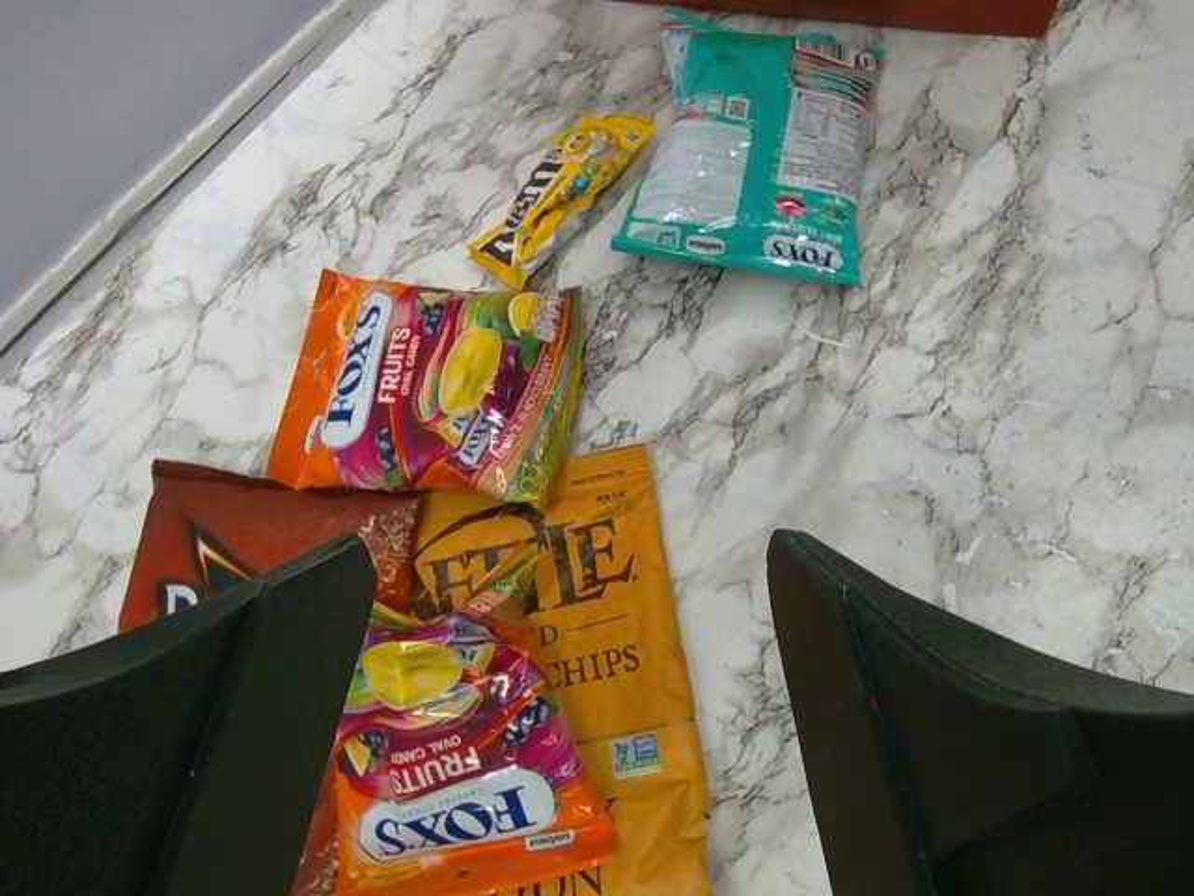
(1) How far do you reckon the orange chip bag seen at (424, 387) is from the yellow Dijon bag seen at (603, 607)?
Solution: 151 millimetres
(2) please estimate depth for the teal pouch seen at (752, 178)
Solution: 400 millimetres
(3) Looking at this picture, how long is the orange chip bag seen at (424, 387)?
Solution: 166 millimetres
